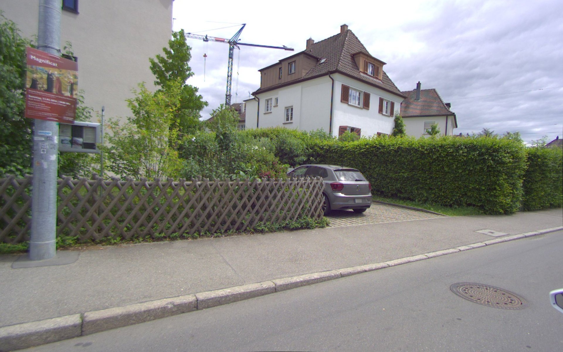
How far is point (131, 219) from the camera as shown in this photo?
210 inches

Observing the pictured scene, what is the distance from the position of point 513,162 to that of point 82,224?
43.9ft

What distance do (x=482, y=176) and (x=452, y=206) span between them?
147 centimetres

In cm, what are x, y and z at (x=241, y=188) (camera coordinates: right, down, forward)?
(-88, 20, 606)

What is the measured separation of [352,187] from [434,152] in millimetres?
4903

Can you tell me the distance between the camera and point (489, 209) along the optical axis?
10691 mm

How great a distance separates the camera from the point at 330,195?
26.5ft

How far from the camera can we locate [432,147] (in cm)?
1119

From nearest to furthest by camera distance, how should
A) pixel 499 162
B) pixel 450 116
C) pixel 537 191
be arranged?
1. pixel 499 162
2. pixel 537 191
3. pixel 450 116

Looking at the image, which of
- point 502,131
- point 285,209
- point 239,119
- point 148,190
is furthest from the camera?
point 239,119

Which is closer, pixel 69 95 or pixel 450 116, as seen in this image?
pixel 69 95

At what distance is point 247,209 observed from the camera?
6.00 meters

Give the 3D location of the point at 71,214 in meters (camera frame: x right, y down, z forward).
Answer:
(-3.21, 0.53, 4.38)

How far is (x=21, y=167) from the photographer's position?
458 cm

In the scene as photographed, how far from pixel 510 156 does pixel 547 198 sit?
208 inches

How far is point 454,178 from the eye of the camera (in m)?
10.9

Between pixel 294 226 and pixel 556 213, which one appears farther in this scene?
pixel 556 213

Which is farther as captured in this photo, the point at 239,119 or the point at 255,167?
the point at 239,119

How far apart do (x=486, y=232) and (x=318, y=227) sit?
4462mm

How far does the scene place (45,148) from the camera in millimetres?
3830

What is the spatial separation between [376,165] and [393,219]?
522 cm

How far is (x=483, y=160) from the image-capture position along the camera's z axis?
33.8 feet

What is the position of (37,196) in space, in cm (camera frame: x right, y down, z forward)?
(-322, 22, 378)
